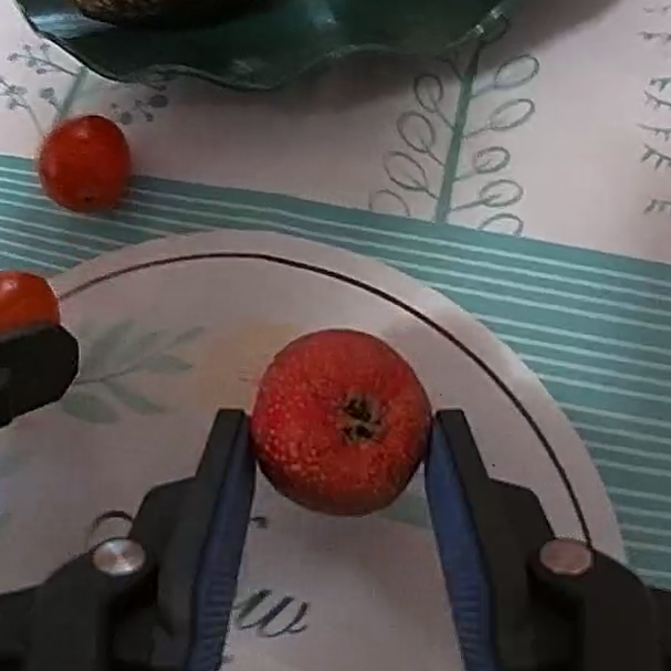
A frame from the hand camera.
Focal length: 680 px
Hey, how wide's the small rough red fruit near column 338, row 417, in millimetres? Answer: 31 millimetres
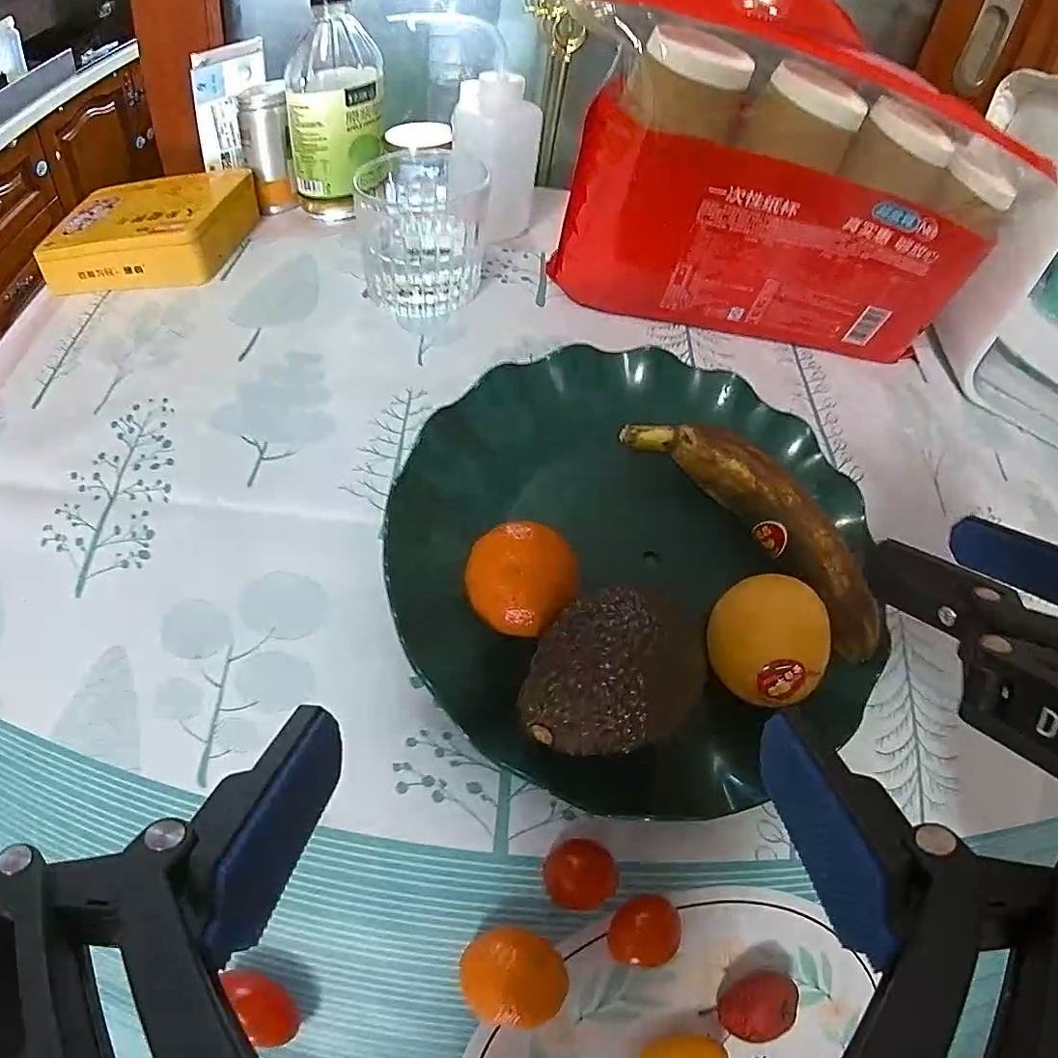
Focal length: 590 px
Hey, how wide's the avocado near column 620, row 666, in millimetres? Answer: 60 millimetres
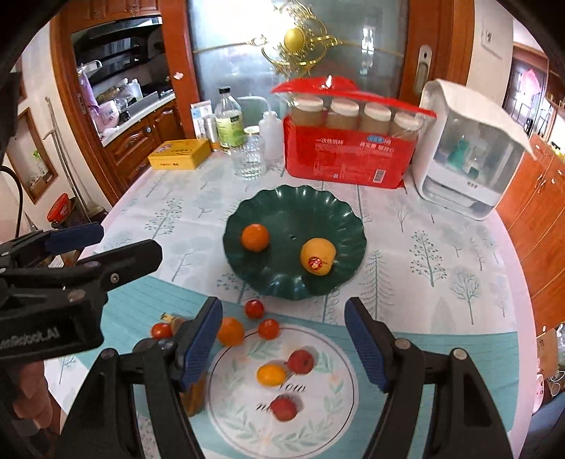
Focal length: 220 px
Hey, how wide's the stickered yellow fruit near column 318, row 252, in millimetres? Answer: 50 millimetres
